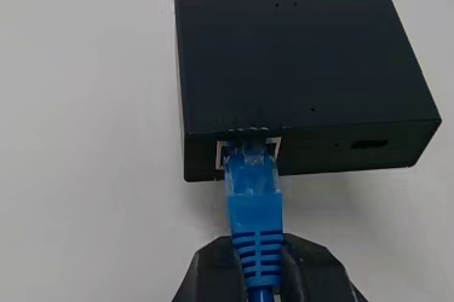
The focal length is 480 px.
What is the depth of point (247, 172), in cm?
10.2
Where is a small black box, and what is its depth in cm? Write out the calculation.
Pixel: (299, 63)
Endpoints: (180, 89), (423, 75)
Size in the image = √((423 − 180)² + (89 − 75)²) = 243 px
True size ≈ 5.5 cm
Distance from the camera = focal length × true size ÷ size in the image = 480 × 5.5 ÷ 243 = 10.9 cm
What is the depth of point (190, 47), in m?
0.111
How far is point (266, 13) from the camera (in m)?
0.116
